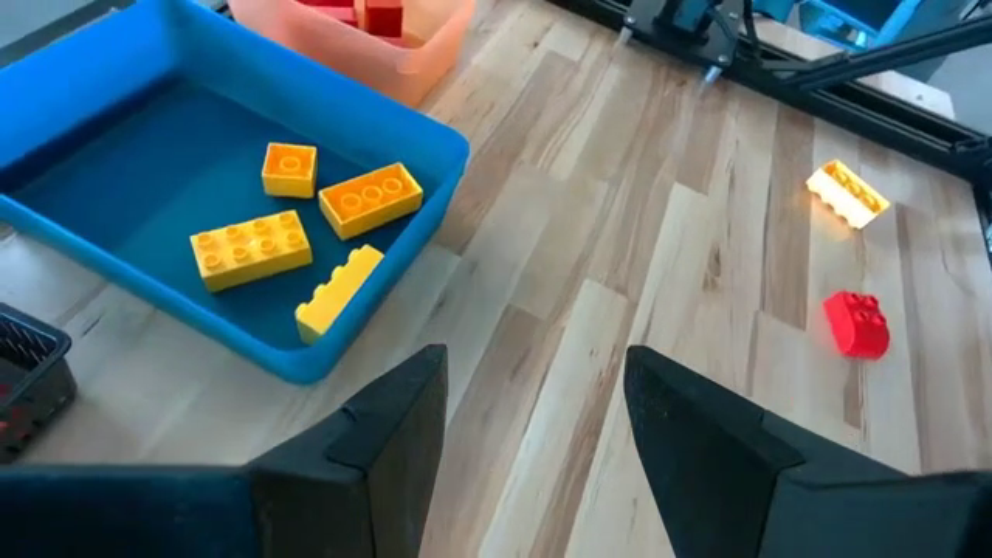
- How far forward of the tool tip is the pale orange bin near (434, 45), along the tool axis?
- It's 33.4 cm.
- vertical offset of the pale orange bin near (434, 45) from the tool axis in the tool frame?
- You need 9.7 cm up.
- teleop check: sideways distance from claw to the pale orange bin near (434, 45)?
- Approximately 6.2 cm to the left.
